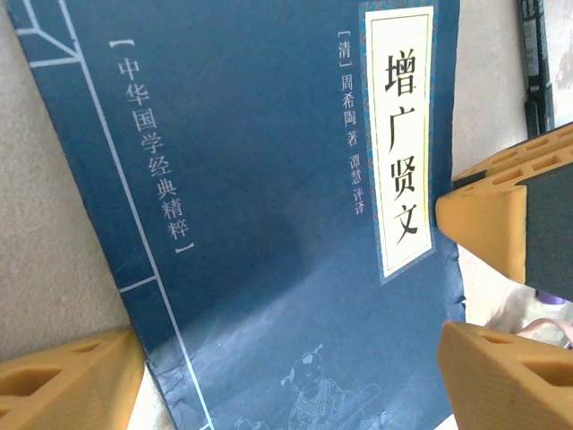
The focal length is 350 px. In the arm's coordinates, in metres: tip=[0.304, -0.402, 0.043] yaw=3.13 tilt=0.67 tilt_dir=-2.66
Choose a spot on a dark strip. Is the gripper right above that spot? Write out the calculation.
Dark strip: pixel (533, 63)
Spot straight below the gripper: (259, 320)
Gap right in the picture ~ 0.166 m
Gap up in the picture ~ 0.098 m
Picture right, in the arm's axes = (cos(yaw), sin(yaw)) = (cos(3.13), sin(3.13)) = (-1.000, 0.012)
Picture up, in the arm's axes = (-sin(yaw), cos(yaw)) = (-0.012, -1.000)
Move = gap right * picture right + gap up * picture up = 0.166 * (-1.000, 0.012) + 0.098 * (-0.012, -1.000) = (-0.167, -0.096) m
New position = tip + move = (0.304, -0.402) + (-0.167, -0.096) = (0.137, -0.498) m
Distance to move = sqrt((-0.167)**2 + (-0.096)**2) = 0.193 m
Lined up (within 0.02 m)? 0.193 >= 0.02, so no
